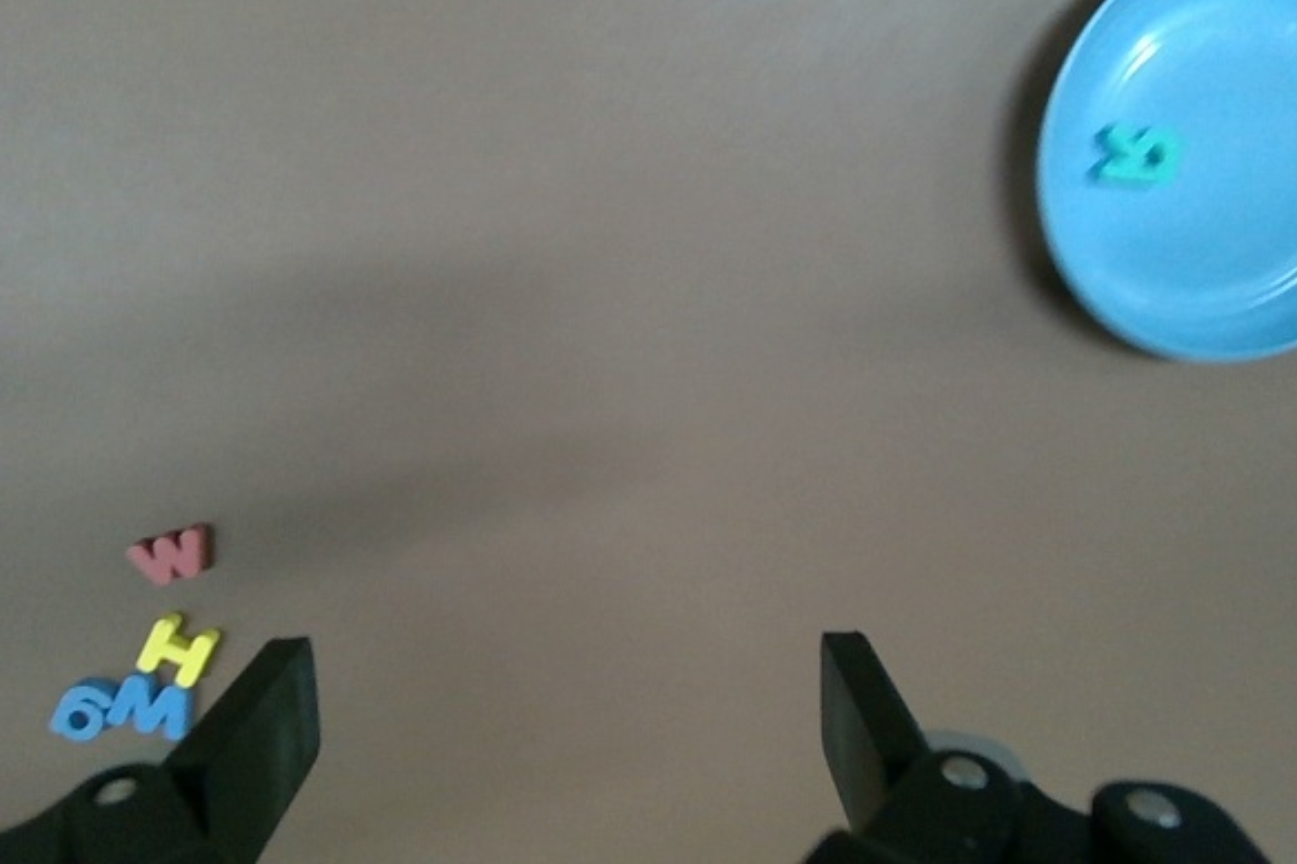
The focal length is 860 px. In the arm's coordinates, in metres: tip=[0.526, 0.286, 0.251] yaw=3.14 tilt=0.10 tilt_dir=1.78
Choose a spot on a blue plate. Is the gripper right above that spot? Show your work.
Blue plate: pixel (1224, 243)
Spot straight below the gripper: (586, 345)
Offset right in the picture ~ 0.307 m
Offset up in the picture ~ 0.046 m
Picture right, in the arm's axes = (cos(yaw), sin(yaw)) = (cos(3.14), sin(3.14)) = (-1.000, 0.002)
Picture up, in the arm's axes = (-sin(yaw), cos(yaw)) = (-0.002, -1.000)
Move = offset right * picture right + offset up * picture up = 0.307 * (-1.000, 0.002) + 0.046 * (-0.002, -1.000) = (-0.307, -0.045) m
New position = tip + move = (0.526, 0.286) + (-0.307, -0.045) = (0.219, 0.241) m
Length of the move = sqrt((-0.307)**2 + (-0.045)**2) = 0.310 m
Lined up (within 0.02 m)? 0.310 >= 0.02, so no
